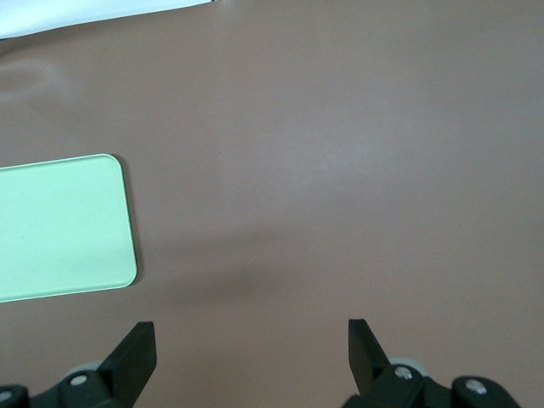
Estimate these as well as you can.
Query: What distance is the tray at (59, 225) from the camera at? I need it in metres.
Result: 0.648 m from the camera.
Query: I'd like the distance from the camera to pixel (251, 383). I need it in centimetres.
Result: 65.7 cm from the camera.
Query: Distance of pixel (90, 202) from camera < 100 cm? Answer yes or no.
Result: yes
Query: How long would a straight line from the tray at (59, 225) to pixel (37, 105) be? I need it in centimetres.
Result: Straight line: 24.0 cm.
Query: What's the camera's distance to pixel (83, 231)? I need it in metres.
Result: That's 0.648 m.
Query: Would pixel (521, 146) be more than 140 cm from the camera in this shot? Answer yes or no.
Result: no
